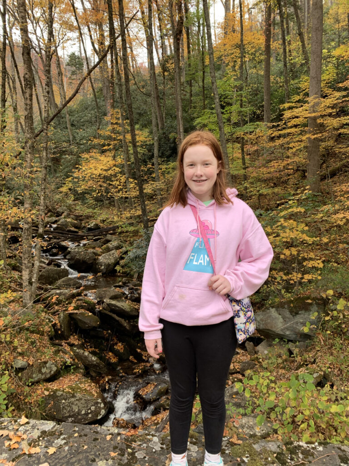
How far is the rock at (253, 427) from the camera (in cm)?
253.1
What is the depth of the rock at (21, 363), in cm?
383.4
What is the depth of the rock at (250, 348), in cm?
511.9
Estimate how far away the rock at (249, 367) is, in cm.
444.9
